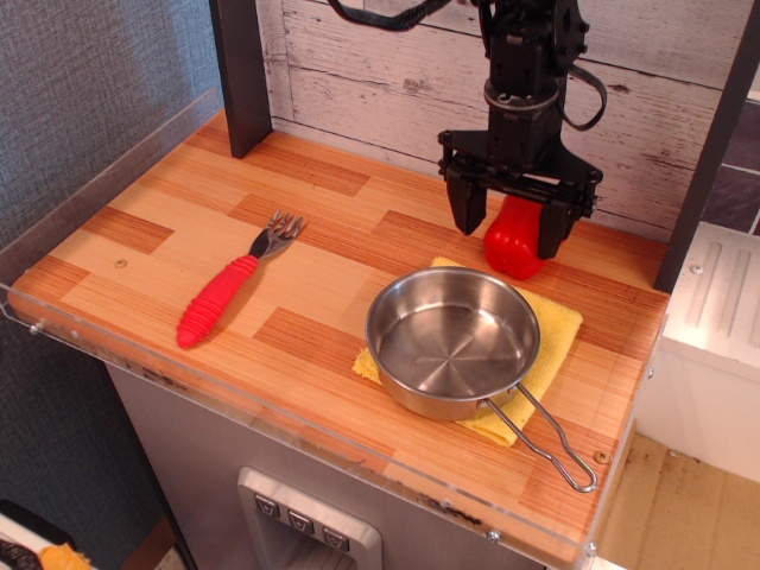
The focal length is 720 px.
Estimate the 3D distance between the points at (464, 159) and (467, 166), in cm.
0.5
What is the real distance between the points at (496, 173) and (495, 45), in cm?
9.1
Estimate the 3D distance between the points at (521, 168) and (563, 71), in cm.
6.1
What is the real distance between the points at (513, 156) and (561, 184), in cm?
3.3
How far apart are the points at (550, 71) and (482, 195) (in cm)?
11.4
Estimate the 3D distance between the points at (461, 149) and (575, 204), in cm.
7.6
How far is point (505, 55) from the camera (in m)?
0.38
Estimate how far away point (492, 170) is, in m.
0.45
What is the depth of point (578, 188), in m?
0.42
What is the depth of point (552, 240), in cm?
44.1
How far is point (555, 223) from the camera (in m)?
0.43
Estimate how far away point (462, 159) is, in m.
0.45
